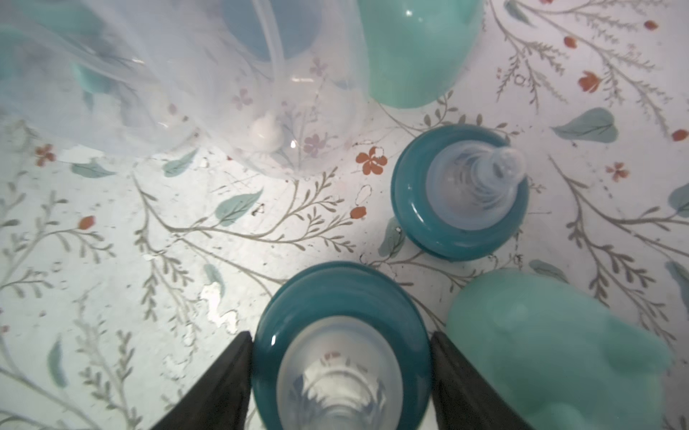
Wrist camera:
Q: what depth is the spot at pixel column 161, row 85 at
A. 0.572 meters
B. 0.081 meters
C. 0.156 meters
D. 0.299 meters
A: C.
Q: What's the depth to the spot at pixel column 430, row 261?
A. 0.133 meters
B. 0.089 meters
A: A.
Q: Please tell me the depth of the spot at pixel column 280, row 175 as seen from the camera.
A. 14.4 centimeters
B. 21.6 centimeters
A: A.
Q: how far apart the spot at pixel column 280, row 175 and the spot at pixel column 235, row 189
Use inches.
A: 1.1 inches
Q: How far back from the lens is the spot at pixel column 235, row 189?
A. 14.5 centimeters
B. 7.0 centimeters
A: A.
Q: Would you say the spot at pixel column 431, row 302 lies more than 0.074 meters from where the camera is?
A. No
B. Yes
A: B.
